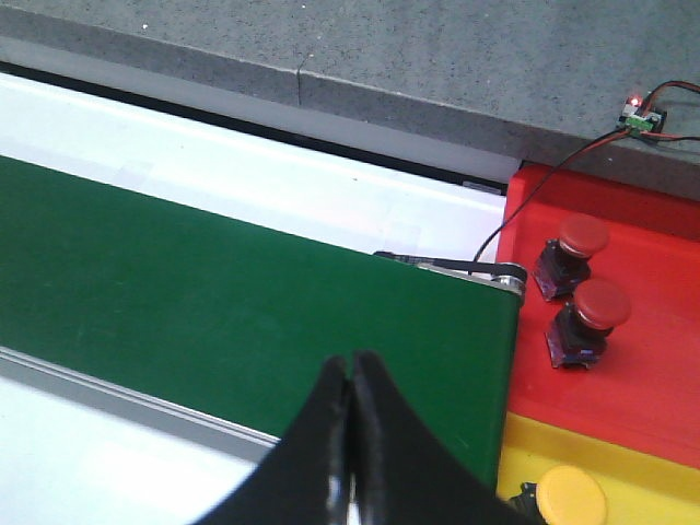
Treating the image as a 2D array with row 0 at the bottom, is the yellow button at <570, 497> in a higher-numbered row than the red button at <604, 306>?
no

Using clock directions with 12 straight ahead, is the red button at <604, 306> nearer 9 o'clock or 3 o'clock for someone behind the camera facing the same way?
3 o'clock

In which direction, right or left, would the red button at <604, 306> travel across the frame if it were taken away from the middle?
right

